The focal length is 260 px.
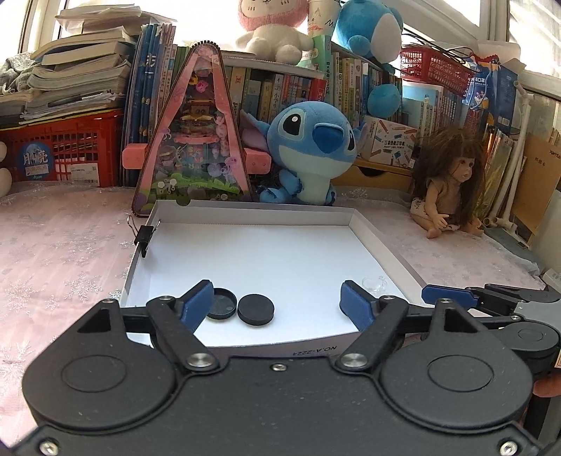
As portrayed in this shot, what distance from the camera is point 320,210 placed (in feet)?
1.30

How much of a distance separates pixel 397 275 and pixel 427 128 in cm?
42.2

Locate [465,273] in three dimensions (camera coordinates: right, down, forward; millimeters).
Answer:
(317, 89, 356)

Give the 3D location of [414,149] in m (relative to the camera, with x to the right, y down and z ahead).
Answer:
(0.320, -0.170, 0.542)

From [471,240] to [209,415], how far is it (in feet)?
2.05

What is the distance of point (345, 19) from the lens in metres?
0.43

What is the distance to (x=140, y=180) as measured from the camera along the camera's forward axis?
324 mm

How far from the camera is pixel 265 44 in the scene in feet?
1.40

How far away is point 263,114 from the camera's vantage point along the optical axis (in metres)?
0.48

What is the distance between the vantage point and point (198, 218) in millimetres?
350

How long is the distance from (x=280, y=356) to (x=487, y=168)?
2.512 ft

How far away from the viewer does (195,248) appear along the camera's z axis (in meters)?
0.30

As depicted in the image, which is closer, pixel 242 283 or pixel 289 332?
pixel 289 332

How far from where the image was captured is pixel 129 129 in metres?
0.38

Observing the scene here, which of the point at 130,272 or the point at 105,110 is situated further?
the point at 105,110

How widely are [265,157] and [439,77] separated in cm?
52.3

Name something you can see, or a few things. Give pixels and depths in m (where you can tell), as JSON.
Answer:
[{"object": "small clear dish", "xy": [374, 283]}, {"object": "pink triangular toy house", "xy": [196, 140], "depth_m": 0.339}, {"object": "black binder clip", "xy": [143, 236], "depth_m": 0.248}, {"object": "red crate", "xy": [63, 151], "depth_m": 0.338}, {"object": "upturned black cap", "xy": [222, 308], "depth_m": 0.223}, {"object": "shallow white cardboard tray", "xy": [252, 214], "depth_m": 0.370}]

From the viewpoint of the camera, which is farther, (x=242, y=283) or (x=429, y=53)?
(x=429, y=53)
